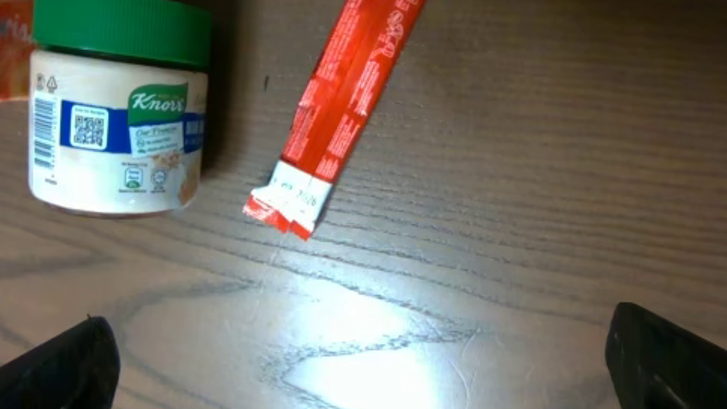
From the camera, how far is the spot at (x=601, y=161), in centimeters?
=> About 20.2cm.
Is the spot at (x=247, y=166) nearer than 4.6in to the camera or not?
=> No
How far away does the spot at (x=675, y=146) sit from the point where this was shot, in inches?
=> Somewhere near 7.7in.
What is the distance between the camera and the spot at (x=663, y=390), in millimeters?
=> I'd say 83mm.
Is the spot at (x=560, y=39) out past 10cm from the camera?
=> Yes
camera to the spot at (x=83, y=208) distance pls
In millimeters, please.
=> I'd estimate 177mm.
